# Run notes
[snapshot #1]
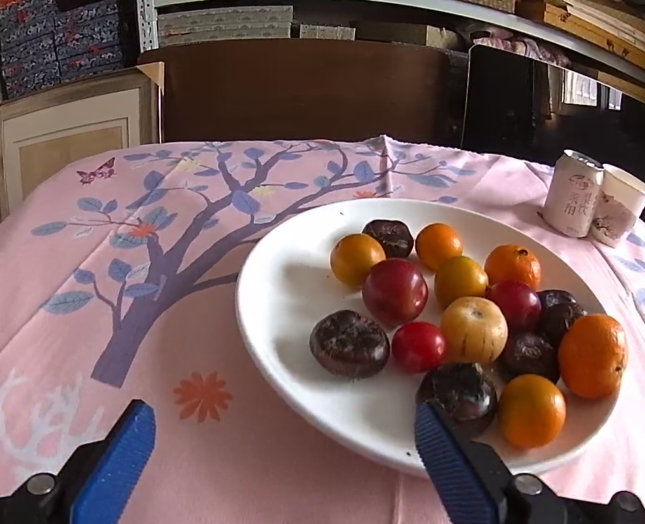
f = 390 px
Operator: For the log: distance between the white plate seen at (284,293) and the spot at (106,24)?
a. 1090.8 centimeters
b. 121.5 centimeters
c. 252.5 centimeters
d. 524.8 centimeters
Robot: b
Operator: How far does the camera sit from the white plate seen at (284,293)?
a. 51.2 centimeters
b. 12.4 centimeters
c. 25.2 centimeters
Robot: c
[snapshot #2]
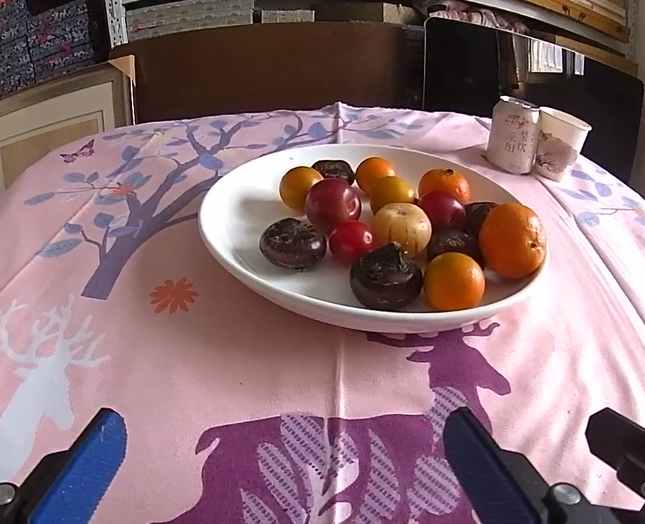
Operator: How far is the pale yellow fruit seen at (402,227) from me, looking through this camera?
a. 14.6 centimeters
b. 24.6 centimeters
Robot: b
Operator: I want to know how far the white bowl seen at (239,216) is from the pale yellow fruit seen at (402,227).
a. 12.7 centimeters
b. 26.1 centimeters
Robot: a
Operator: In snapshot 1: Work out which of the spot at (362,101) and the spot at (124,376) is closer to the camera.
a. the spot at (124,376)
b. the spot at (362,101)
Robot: a
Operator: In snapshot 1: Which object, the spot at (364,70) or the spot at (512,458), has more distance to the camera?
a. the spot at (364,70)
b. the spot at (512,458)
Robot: a
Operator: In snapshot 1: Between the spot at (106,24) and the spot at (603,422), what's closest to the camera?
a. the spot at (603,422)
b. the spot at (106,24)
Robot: a
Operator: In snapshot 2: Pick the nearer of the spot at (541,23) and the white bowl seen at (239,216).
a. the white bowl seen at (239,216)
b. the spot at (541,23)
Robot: a
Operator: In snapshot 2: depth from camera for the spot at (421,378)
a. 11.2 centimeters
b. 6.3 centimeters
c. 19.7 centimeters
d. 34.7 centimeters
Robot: c
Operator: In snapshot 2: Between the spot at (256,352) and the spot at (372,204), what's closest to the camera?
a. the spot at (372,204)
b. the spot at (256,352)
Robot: b
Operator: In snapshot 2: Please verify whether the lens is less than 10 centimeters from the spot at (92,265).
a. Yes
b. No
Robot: b
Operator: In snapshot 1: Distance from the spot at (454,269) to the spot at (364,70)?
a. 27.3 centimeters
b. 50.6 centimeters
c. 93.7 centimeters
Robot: c
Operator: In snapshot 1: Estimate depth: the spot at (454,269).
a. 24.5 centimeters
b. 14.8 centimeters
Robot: a
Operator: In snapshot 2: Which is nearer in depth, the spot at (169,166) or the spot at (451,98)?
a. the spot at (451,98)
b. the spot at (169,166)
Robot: b
